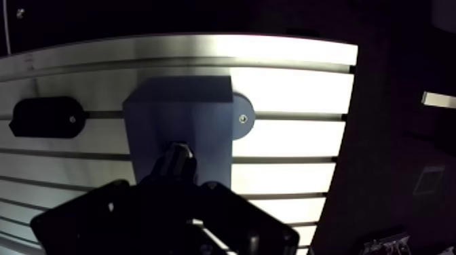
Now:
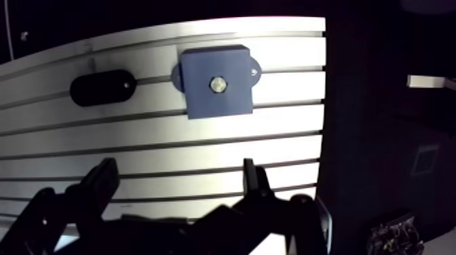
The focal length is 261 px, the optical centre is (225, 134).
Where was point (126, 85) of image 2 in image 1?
[72, 120]
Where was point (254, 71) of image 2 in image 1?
[244, 117]
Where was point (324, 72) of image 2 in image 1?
[343, 122]
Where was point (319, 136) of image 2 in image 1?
[323, 199]
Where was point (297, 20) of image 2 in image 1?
[318, 45]
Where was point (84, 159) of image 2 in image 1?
[38, 191]
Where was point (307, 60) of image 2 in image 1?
[323, 105]
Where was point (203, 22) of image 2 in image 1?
[174, 39]
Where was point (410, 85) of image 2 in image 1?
[425, 102]
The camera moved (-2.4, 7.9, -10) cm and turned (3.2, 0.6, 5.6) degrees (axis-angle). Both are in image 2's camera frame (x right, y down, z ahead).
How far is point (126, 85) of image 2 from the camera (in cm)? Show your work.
Match in image 1: (72, 120)
Lens distortion: too large to triangulate
Depth by eye ≈ 33.1 cm
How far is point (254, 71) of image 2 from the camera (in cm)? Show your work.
Match in image 1: (244, 117)
Lens distortion: small
Corrected for the turn = (244, 117) rotated by (-3.2, -0.6, -5.6) degrees = (240, 130)
Parallax in y = 130 - 71 = 59 px
Pixels from centre = 130 - 134 = -4 px
Depth = (focal length * move down - pixels from centre * move ahead) / parallax = (261 * 7.9 - (-4) * (-10)) / 59 = (2061.9 - 40) / 59 = 2021.9 / 59 = 34.3 cm
